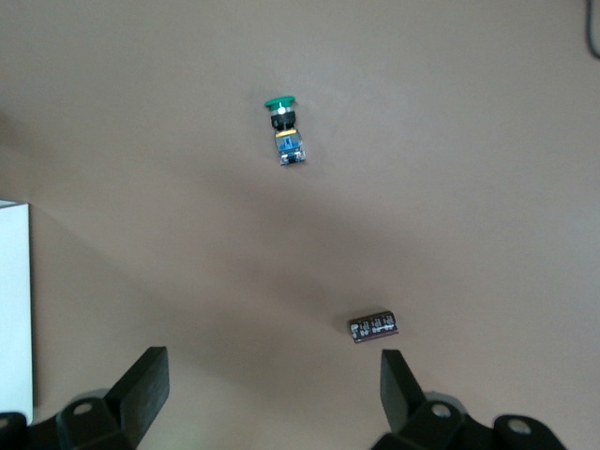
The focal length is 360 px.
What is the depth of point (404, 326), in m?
0.508
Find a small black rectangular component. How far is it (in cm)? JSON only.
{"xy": [378, 325], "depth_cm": 48.7}
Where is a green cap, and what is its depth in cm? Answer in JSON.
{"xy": [282, 102], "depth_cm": 42.7}
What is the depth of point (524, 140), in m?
0.445
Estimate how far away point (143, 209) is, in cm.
49.1
